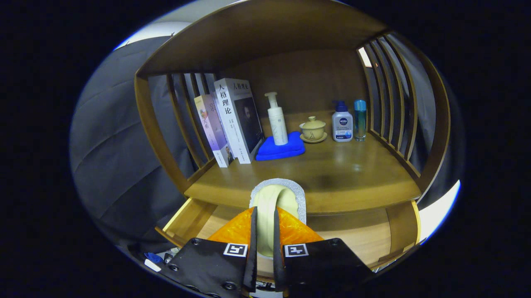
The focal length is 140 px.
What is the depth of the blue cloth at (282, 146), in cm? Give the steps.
Physical span ≈ 13.0 cm
Edge pixels: (258, 151), (303, 142)
Span in pixels = √((303 − 258)² + (151 − 142)²) = 46 px
Depth = focal length × physical span / span in pixels = 140 × 13.0 / 46 = 39.6 cm
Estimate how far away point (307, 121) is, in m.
0.454
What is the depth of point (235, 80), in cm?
31.8
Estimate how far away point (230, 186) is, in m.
0.292
